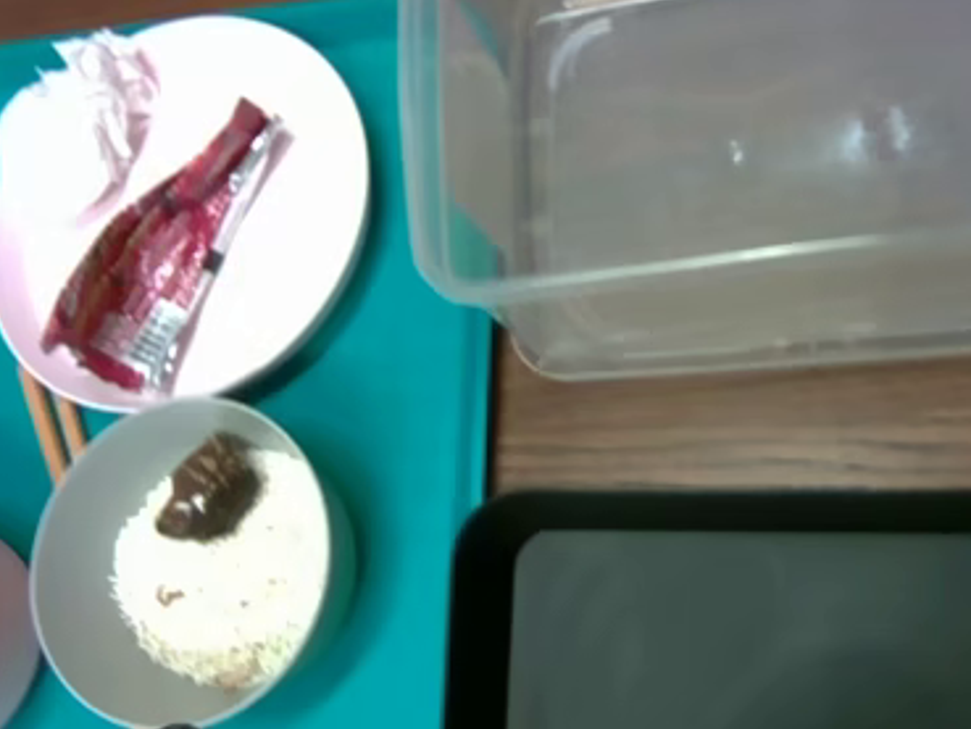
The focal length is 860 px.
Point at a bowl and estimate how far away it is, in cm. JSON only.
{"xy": [117, 680], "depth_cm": 32.1}
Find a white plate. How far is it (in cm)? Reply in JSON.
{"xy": [222, 59], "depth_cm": 38.3}
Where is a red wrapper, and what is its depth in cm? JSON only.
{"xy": [135, 290], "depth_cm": 36.4}
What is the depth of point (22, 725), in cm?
35.6
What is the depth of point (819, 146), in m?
0.342
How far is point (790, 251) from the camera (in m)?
0.227
